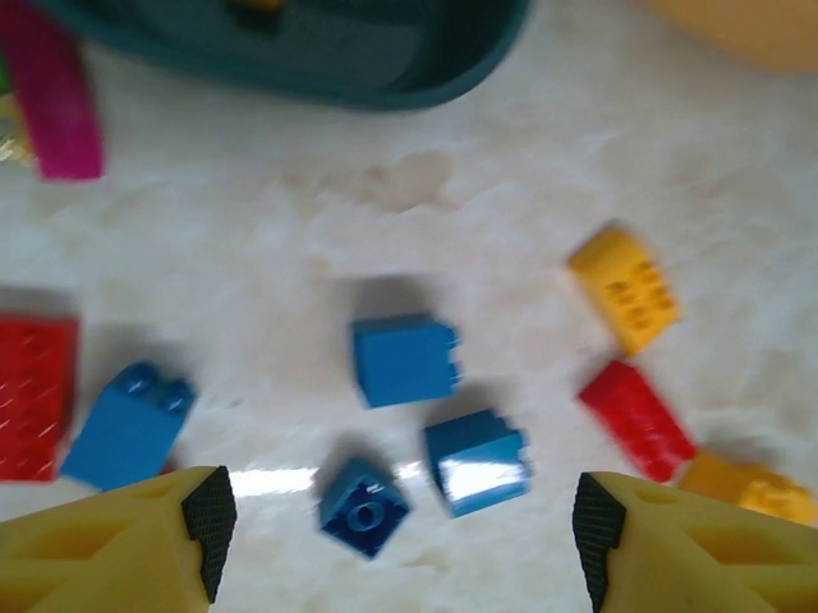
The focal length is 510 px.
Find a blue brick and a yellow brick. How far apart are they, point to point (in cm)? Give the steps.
Blue brick: at (120, 450), depth ≈ 18.8 cm
Yellow brick: at (615, 267), depth ≈ 24.0 cm
Gap in the image plane ≈ 22.1 cm
Depth gap = 24.0 − 18.8 = 5.2 cm
Straight-line distance = √(gap in the image plane² + depth gap²) = √(22.1² + 5.2²) = 22.7 cm
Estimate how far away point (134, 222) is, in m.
0.205
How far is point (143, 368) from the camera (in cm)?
20.1
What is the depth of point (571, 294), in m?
0.257
